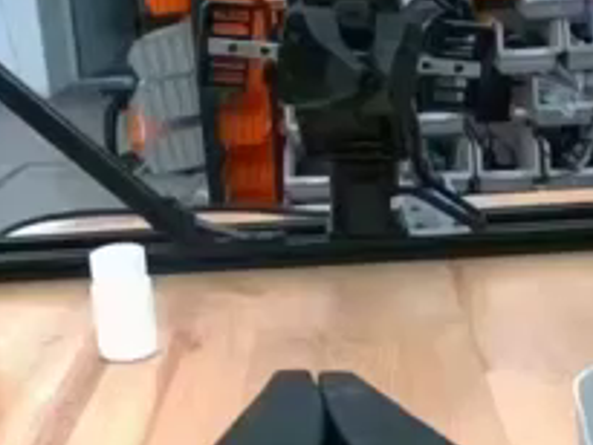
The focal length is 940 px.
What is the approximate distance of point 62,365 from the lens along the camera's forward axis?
0.605 m

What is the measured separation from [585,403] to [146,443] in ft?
0.785

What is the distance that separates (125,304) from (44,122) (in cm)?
23.5

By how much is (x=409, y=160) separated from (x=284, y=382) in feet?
2.235

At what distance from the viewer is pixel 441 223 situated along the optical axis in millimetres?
772

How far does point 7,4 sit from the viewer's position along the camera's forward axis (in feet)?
16.390

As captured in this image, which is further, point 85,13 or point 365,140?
point 85,13

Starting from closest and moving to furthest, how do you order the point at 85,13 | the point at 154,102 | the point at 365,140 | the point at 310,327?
the point at 310,327 < the point at 365,140 < the point at 154,102 < the point at 85,13

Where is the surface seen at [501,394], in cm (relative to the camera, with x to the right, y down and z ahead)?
(11.3, 9.6, 53.0)

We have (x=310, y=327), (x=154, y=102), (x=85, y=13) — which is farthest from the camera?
(x=85, y=13)

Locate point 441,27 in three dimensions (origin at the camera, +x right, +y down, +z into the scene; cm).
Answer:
(9.1, -12.4, 61.3)

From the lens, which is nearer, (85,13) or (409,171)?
(409,171)

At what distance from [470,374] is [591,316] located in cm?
12.0

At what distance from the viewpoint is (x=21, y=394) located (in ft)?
1.853

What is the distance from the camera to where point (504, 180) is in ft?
7.854

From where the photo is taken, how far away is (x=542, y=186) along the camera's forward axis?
2.393 m

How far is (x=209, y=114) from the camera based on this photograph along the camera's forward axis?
282.9 cm

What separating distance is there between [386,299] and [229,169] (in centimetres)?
221.9

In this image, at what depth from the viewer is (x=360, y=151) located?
74.7cm

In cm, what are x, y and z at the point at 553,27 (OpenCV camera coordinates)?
(59.2, -45.3, 225.0)

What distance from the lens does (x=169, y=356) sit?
610 mm

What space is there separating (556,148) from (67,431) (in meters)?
2.041
